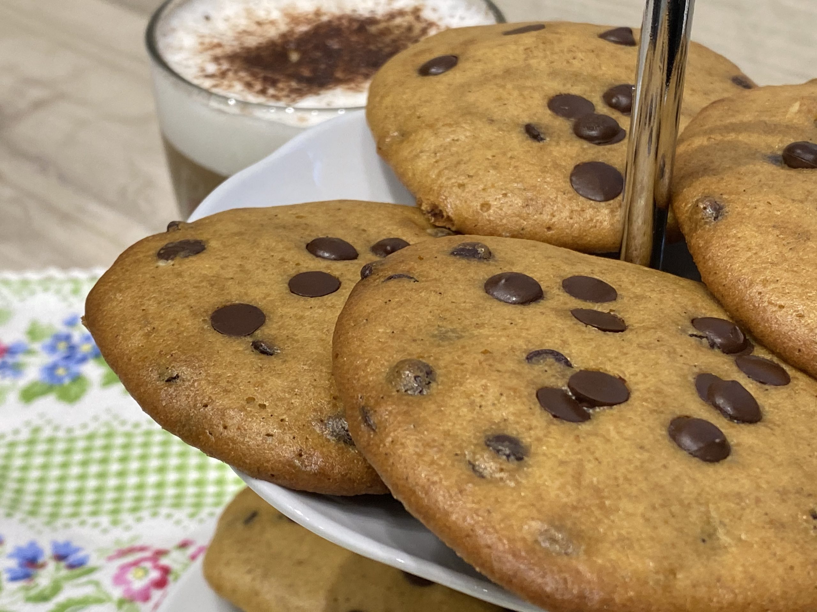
Is the chocolate chip at pixel column 699, row 438 set back farther from the camera than the round cookie at pixel column 523, row 127?
Answer:
nope
Is the surface at column 8, row 497 set back farther from the camera than the surface at column 405, row 390?
Answer:
yep
From where this photo was taken, how far away is the surface at column 497, row 370? (Unit: inches)
Answer:
Its depth is about 9.0 inches.
So how far is the round cookie at pixel column 523, row 127 from the chocolate chip at pixel column 699, row 438? (Unit: inches)
Answer:
Somewhere around 3.4 inches.
What's the range from the camera to the surface at column 591, row 417? (Unit: inches)
Answer:
Roughly 8.8 inches from the viewpoint.
